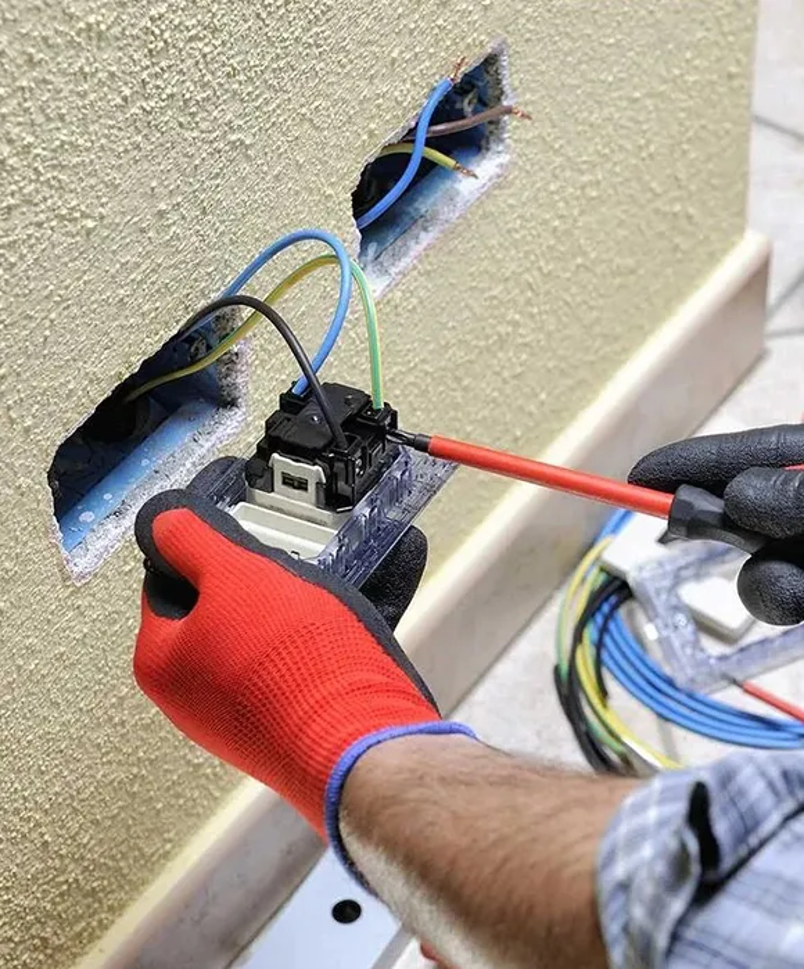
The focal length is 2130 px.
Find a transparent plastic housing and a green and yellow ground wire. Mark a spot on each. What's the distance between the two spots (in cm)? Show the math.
Transparent plastic housing: at (366, 514), depth ≈ 88.4 cm
Green and yellow ground wire: at (272, 300), depth ≈ 99.8 cm
Offset in the image plane ≈ 10.9 cm
Depth offset = 99.8 - 88.4 = 11.4 cm
Straight-line distance = √(offset in the image plane² + depth offset²) = √(10.9² + 11.4²) = 15.8 cm
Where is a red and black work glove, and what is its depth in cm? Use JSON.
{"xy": [273, 655], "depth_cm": 84.8}
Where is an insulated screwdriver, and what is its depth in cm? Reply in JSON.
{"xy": [600, 488], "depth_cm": 88.0}
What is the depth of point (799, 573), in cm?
91.1
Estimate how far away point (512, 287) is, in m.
1.194
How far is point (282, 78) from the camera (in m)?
0.946
